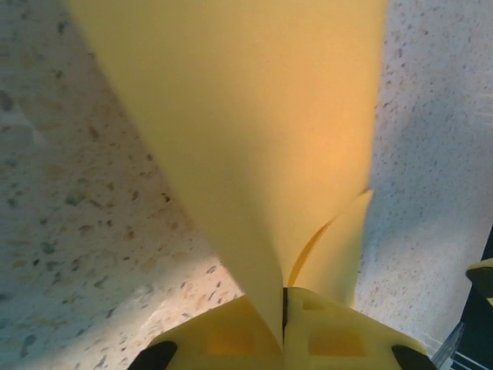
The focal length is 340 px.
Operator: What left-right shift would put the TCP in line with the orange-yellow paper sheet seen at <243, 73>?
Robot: 12 mm to the left.
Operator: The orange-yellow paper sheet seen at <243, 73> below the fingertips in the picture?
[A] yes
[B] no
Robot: [B]
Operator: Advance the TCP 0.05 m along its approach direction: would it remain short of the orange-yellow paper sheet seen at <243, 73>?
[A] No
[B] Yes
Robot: [A]
